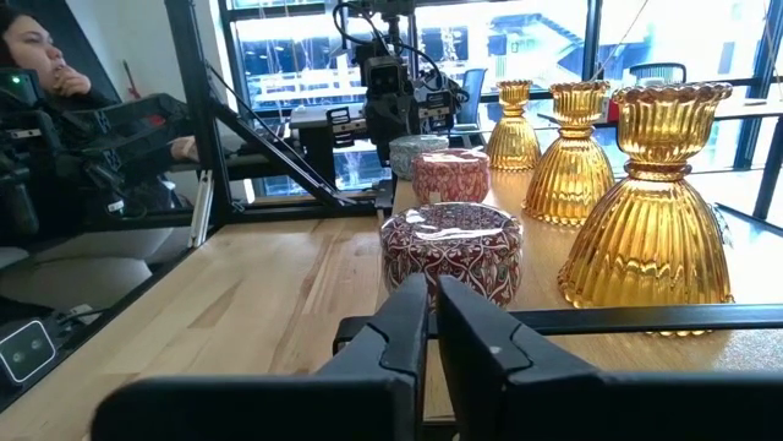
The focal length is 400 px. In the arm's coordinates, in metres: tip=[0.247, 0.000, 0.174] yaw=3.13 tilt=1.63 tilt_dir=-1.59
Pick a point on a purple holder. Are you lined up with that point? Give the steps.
Purple holder: pixel (452, 250)
Where the gripper would land if it went straight down: (443, 417)
Offset right in the picture ≈ 0.009 m
Offset up in the picture ≈ 0.041 m
Picture right, in the arm's axes = (cos(yaw), sin(yaw)) = (cos(3.13), sin(3.13)) = (-1.000, 0.012)
Picture up, in the arm's axes = (-sin(yaw), cos(yaw)) = (-0.012, -1.000)
Move = offset right * picture right + offset up * picture up = 0.009 * (-1.000, 0.012) + 0.041 * (-0.012, -1.000) = (-0.009, -0.041) m
New position = tip + move = (0.247, 0.000) + (-0.009, -0.041) = (0.238, -0.041) m
Length of the move = sqrt((-0.009)^2 + (-0.041)^2) = 0.042 m
Lined up (within 0.02 m)? 0.042 >= 0.02, so no
